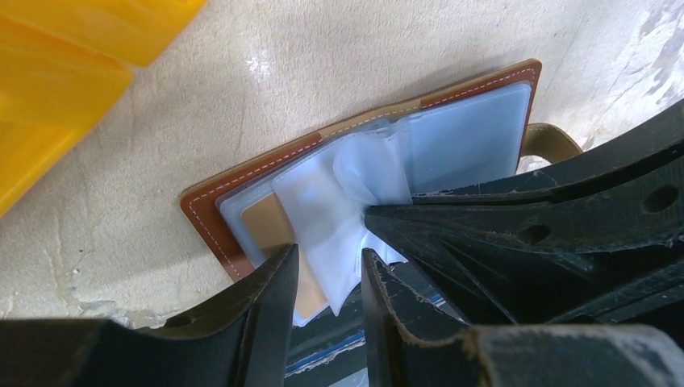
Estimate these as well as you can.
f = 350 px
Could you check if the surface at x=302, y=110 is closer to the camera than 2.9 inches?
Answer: Nope
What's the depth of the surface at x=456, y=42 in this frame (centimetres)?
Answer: 14.2
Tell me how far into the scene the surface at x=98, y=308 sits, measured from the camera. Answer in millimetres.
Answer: 136
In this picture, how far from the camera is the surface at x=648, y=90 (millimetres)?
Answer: 244
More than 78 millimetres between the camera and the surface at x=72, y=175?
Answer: Yep
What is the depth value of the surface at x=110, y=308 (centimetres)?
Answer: 13.8
